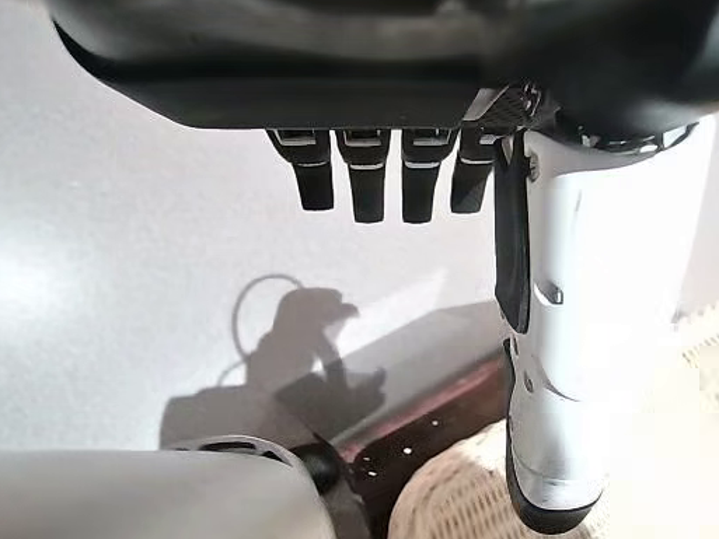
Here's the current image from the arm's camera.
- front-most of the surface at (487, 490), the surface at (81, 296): The surface at (487, 490)
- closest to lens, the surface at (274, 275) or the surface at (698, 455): The surface at (698, 455)
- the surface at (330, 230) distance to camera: 0.61 meters
